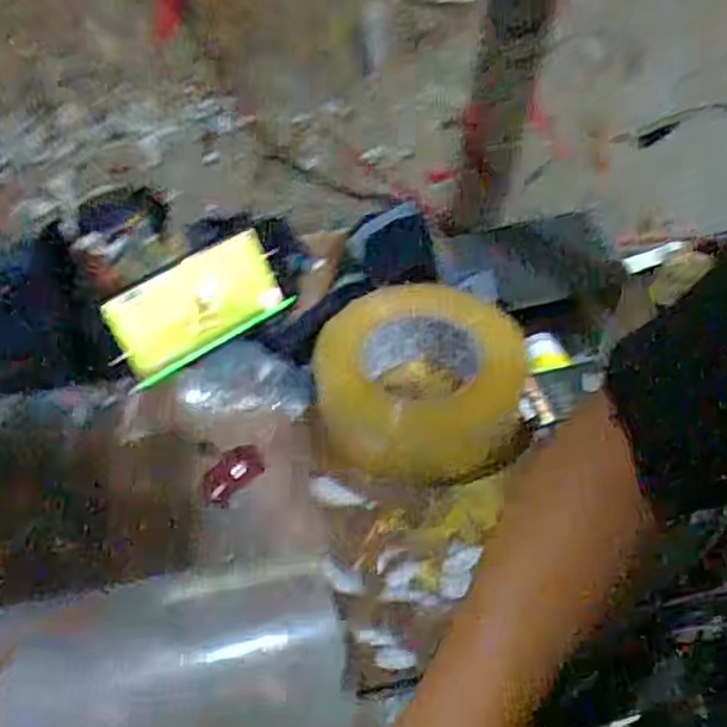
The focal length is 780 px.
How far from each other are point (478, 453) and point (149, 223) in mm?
288

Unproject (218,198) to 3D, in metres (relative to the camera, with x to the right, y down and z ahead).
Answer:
(-0.120, -0.136, 0.642)

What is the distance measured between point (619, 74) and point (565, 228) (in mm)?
146

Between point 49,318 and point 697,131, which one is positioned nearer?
point 49,318

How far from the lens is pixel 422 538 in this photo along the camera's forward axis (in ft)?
1.599

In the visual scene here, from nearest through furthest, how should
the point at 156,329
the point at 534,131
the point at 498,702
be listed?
the point at 498,702 → the point at 156,329 → the point at 534,131

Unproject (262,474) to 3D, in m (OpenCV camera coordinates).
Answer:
(-0.067, 0.074, 0.514)

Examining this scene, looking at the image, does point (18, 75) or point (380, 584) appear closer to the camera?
point (380, 584)

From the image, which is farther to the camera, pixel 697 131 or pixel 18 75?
pixel 697 131

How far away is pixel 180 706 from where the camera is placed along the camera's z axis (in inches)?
16.02

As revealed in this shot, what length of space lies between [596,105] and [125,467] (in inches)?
18.91

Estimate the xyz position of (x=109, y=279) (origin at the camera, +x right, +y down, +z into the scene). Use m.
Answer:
(-0.180, -0.059, 0.549)

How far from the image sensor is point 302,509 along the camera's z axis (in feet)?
1.644

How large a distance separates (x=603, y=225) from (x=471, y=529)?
381 mm

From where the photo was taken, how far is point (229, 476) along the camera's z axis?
518mm

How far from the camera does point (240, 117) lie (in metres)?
0.586

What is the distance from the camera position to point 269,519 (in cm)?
49.5

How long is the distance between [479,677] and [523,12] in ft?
1.421

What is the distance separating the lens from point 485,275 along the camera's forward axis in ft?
2.401

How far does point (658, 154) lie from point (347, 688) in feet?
1.794

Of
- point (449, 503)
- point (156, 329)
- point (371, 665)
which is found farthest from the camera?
point (156, 329)

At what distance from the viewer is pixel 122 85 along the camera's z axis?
553mm

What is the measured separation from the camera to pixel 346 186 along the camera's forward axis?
66.4 centimetres
